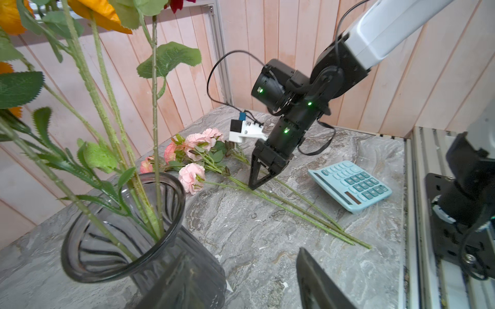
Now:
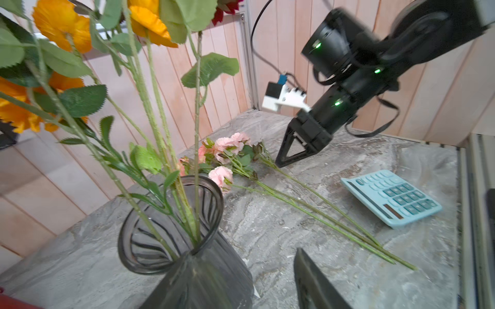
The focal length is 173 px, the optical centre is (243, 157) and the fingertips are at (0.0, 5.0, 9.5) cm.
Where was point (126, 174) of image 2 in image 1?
[72, 174]
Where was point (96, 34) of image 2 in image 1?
[24, 10]
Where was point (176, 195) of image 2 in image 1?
[135, 194]
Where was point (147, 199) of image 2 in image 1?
[99, 201]
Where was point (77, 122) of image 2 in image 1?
[2, 115]
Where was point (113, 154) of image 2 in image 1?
[54, 152]
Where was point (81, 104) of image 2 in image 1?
[7, 93]
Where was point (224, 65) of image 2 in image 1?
[184, 55]
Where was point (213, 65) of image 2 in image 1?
[172, 54]
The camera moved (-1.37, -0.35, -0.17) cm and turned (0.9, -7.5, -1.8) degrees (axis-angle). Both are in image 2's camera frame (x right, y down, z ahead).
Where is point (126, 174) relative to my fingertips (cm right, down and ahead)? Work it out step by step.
In image 1: (72, 174)
Lens distortion: small
Without the rotation = (72, 174) rotated by (-0.9, 7.5, 1.8) degrees = (111, 170)
Parallax in x = 111 − 126 = -15 px
Pixels from centre = 111 − 243 = -132 px
Depth = (focal length × move right − pixels from centre × move ahead) / parallax = (173 × (-1.37) − (-132) × (-0.17)) / (-15) = (-237.01 − 22.44) / (-15) = -259.45 / (-15) = 17.3 cm
Right of the camera ≈ -11.6 cm
Down from the camera ≈ 1.5 cm
Offset = (right, down, depth) − fingertips = (-11.6, 1.5, 17.3) − (0.0, 5.0, 9.5) = (-11.6, -3.5, 7.8) cm
Would the fingertips close on that exact spot? no
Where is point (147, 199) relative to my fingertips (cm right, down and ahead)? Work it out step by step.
In image 1: (99, 201)
Lens distortion: small
Without the rotation = (99, 201) rotated by (-0.9, 7.5, 1.8) degrees = (132, 196)
Parallax in x = 132 − 147 = -15 px
Pixels from centre = 132 − 243 = -111 px
Depth = (focal length × move right − pixels from centre × move ahead) / parallax = (173 × (-1.37) − (-111) × (-0.17)) / (-15) = (-237.01 − 18.87) / (-15) = -255.88 / (-15) = 17.1 cm
Right of the camera ≈ -9.5 cm
Down from the camera ≈ 3.8 cm
Offset = (right, down, depth) − fingertips = (-9.5, 3.8, 17.1) − (0.0, 5.0, 9.5) = (-9.5, -1.2, 7.6) cm
Would the fingertips close on that exact spot? no
